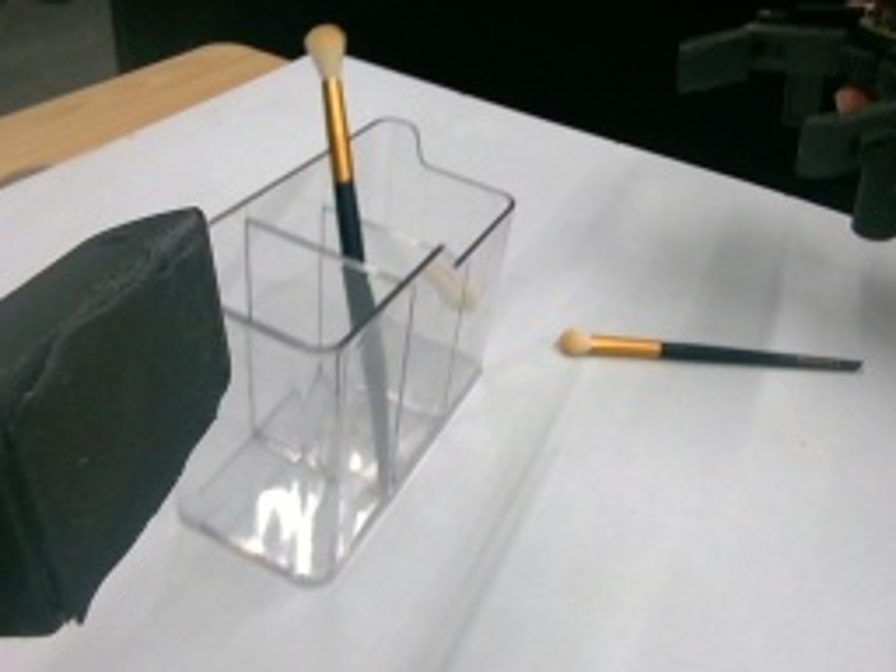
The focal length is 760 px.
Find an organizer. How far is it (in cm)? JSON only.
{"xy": [355, 372], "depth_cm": 20.2}
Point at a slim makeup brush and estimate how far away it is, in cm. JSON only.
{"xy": [579, 344], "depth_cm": 35.8}
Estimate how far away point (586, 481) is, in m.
0.299
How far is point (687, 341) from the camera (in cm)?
38.5
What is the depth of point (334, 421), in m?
0.204
